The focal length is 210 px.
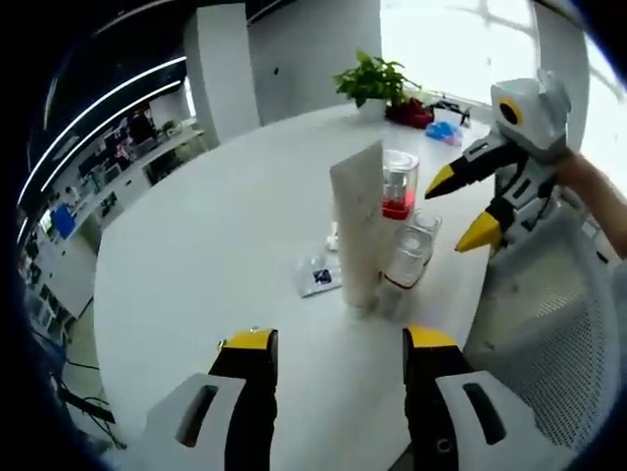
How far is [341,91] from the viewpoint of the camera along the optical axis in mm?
810

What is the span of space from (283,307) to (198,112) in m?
2.906

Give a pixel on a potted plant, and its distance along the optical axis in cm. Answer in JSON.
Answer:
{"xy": [372, 78], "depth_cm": 72.5}

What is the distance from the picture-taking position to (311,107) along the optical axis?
239.4 centimetres

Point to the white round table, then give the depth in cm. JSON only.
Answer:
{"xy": [217, 255], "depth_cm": 32.4}

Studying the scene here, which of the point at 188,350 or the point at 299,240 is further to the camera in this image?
the point at 299,240

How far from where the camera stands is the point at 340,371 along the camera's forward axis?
19.0 cm

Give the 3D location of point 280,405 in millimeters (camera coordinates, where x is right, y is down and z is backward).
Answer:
(-56, 172, -163)

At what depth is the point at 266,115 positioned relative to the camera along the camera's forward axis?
2.716m

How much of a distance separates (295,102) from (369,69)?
2.196m

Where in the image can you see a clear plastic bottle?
(409, 253)

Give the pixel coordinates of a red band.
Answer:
(397,207)

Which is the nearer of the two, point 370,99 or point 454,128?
point 454,128

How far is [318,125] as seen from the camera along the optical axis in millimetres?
897

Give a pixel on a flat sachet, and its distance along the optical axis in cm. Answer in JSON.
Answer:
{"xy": [319, 276], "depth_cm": 27.8}

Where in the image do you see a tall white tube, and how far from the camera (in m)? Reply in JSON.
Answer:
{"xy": [358, 226], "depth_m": 0.132}

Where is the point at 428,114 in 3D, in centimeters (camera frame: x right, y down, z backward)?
(43.3, -58.4, -75.0)

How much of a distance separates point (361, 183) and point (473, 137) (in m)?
1.044

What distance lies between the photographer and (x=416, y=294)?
0.247 meters

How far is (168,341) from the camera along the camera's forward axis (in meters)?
0.207

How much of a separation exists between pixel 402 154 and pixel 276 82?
315.5 cm

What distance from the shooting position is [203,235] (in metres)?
0.366

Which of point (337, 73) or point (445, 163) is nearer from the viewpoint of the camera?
point (445, 163)
